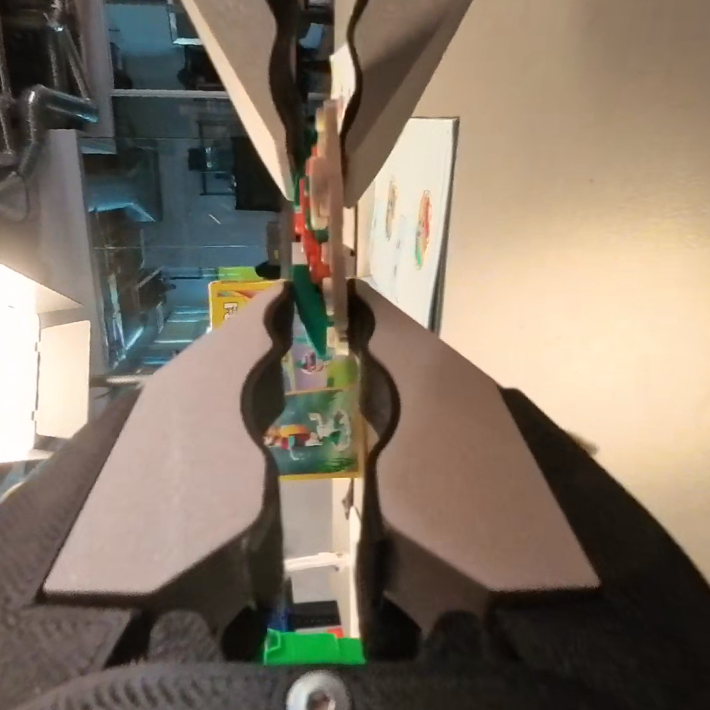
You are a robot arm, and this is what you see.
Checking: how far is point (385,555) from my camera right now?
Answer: 2.9 in.
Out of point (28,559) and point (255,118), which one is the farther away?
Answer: Point (255,118).
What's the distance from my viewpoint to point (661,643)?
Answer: 2.4 in.
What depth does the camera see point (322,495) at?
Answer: 183.6 in.
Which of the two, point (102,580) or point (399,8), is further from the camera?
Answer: Point (399,8).
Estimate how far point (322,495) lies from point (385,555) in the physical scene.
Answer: 187.0 in.
